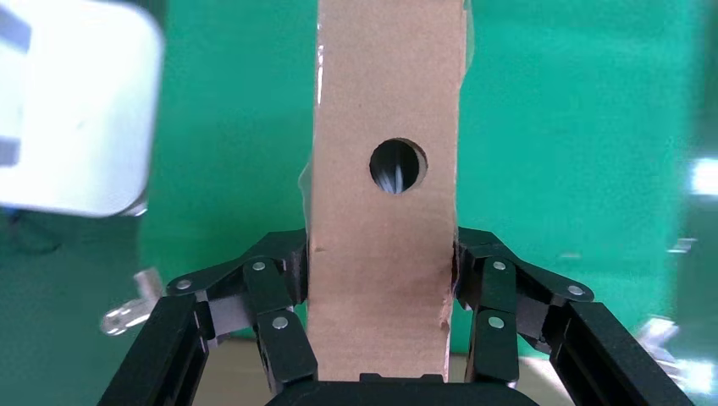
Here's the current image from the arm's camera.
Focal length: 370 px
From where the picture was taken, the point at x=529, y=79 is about 410 mm away.
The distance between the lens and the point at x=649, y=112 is 409 mm.
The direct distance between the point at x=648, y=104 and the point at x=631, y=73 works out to 40 mm.
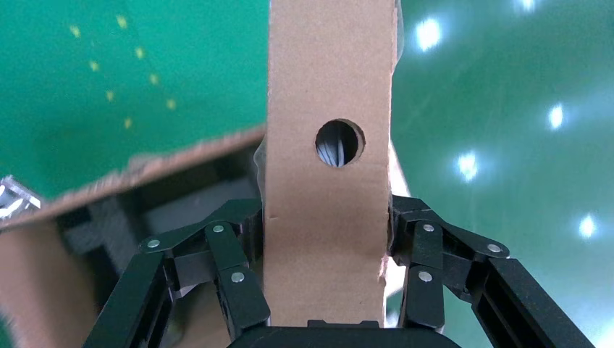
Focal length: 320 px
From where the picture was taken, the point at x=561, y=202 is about 752 mm away.
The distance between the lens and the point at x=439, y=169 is 674 mm.
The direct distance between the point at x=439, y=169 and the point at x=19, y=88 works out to 777 mm.
